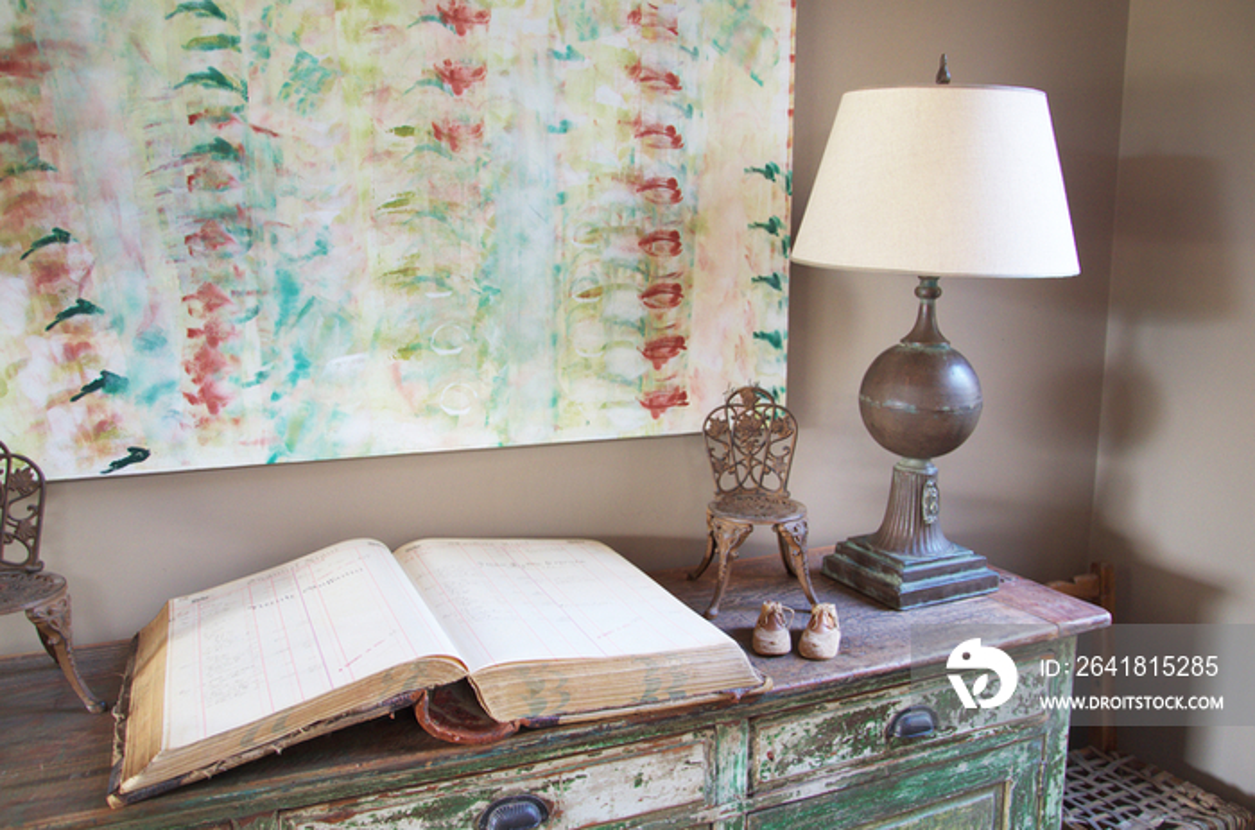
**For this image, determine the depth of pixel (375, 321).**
157.0cm

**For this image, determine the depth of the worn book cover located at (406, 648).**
123.7cm

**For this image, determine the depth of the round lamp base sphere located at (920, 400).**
159.4cm

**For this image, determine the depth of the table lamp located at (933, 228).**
146.3cm

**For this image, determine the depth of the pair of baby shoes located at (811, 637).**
144.0cm

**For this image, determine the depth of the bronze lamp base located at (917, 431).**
160.6cm

